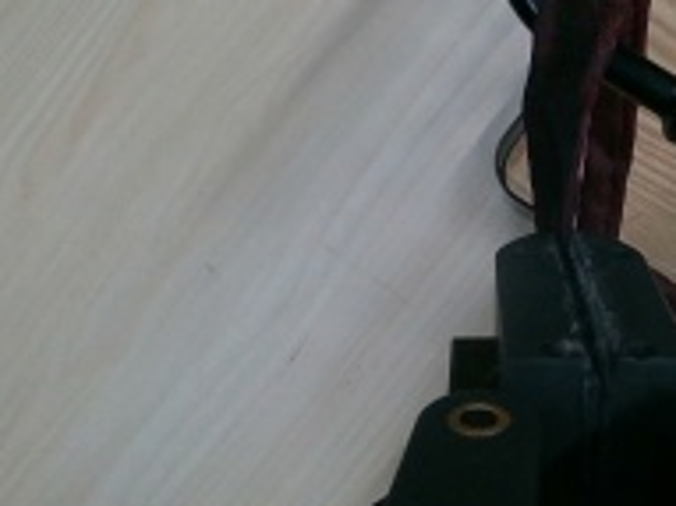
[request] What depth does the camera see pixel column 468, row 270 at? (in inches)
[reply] 12.5 in
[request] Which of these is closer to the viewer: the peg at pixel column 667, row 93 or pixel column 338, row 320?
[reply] the peg at pixel column 667, row 93
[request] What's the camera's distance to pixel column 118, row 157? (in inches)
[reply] 14.3 in
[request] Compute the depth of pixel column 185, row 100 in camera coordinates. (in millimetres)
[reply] 359 mm
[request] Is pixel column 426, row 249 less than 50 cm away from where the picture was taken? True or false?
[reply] true
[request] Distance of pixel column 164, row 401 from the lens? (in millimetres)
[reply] 343 mm
